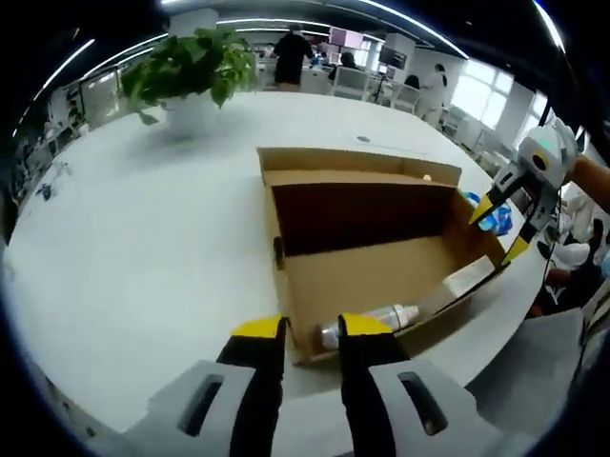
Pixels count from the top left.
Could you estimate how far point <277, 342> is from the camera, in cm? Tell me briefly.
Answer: 8.1 cm or so.
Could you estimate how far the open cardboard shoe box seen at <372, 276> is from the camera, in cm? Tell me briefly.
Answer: 23.7 cm or so.
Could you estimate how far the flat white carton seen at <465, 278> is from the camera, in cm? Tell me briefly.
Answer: 17.5 cm or so.
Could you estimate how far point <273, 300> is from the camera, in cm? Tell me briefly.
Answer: 20.2 cm or so.
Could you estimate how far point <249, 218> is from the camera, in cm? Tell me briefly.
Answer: 27.3 cm or so.
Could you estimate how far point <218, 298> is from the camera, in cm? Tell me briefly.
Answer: 19.1 cm or so.
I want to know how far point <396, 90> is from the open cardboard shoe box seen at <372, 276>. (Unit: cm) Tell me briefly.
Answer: About 349.8 cm.
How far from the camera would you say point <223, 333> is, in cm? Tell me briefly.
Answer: The depth is 16.8 cm.
